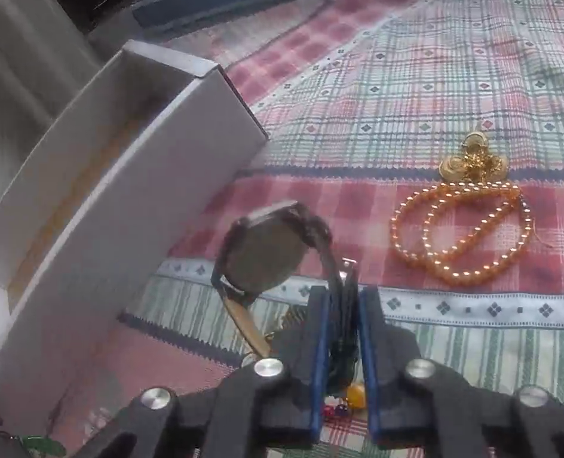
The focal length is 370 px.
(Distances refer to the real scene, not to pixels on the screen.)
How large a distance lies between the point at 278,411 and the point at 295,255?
0.10 metres

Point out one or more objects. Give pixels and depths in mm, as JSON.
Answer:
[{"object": "round-faced wristwatch", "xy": [269, 255], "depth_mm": 165}]

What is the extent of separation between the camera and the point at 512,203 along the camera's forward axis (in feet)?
0.77

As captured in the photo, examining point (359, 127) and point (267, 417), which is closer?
point (267, 417)

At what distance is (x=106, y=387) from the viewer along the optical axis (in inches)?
13.29

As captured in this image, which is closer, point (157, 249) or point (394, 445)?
point (394, 445)

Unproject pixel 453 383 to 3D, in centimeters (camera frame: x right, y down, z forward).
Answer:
(3.6, 3.5, 6.9)

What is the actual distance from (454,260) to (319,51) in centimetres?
34.0

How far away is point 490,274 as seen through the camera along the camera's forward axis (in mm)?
223

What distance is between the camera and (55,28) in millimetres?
688

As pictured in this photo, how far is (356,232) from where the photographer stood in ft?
0.97

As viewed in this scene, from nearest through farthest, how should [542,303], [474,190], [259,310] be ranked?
1. [542,303]
2. [474,190]
3. [259,310]

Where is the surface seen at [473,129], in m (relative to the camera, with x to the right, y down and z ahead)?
(0.167, -0.087, 0.283)

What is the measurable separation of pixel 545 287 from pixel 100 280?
1.265 ft

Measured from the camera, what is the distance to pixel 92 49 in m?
0.85

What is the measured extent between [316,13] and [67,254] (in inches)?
18.77

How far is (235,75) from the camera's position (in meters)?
0.51

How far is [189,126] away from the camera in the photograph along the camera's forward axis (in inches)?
13.10
